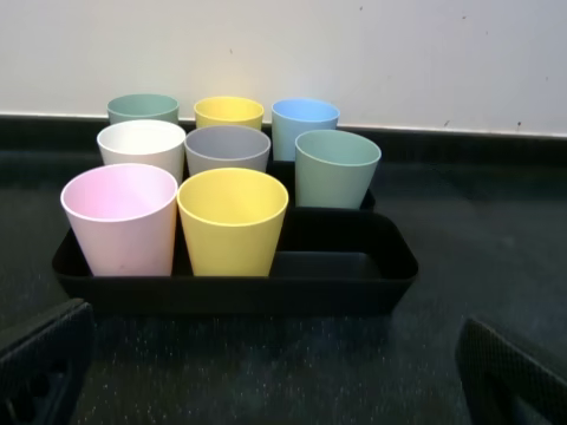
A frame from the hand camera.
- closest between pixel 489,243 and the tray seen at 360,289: The tray seen at 360,289.
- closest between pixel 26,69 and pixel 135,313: Pixel 135,313.
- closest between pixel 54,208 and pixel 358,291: Pixel 358,291.
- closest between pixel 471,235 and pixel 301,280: Pixel 301,280.
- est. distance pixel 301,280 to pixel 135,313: 123mm.
